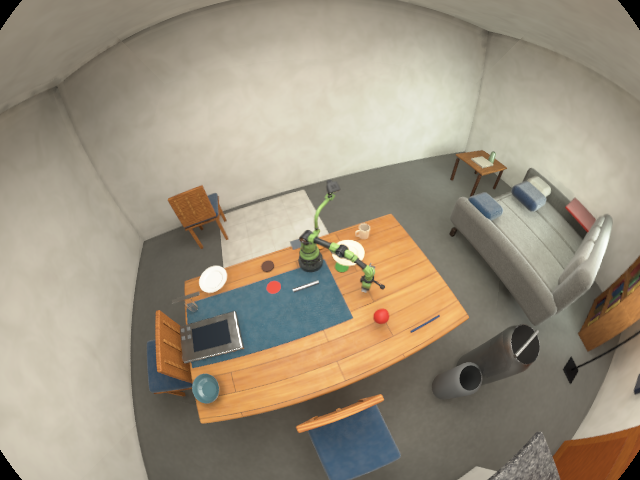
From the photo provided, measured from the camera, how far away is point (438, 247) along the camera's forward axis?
2.582 metres

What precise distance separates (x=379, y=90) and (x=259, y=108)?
1704 mm

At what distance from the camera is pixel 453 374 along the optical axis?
128.4cm

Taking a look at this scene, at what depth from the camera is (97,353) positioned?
4.294ft

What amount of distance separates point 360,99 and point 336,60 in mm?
683

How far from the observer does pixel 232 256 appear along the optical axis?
2696 mm

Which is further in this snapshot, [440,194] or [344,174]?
[344,174]

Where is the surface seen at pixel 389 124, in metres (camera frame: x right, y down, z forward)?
(1.100, -1.827, 3.225)

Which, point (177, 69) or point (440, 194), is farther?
point (440, 194)

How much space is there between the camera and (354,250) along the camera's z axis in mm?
1711

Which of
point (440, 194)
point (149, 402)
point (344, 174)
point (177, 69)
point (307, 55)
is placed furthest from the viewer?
point (344, 174)

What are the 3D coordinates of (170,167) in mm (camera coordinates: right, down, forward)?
(-1959, -950, 2481)

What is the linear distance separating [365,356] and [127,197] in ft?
11.410

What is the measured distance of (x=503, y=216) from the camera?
7.195ft

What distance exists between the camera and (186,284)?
159.4 cm

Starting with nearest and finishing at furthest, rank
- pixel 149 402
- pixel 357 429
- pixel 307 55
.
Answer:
pixel 357 429, pixel 149 402, pixel 307 55

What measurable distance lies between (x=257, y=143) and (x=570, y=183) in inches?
194.60

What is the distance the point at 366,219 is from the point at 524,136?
3.425 meters

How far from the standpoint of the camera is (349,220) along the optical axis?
297.5 cm

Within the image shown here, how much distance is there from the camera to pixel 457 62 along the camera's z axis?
8.545ft

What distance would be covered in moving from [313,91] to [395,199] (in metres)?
1.885

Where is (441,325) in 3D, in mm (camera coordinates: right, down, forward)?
(777, 547, 1266)

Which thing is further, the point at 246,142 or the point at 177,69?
the point at 246,142
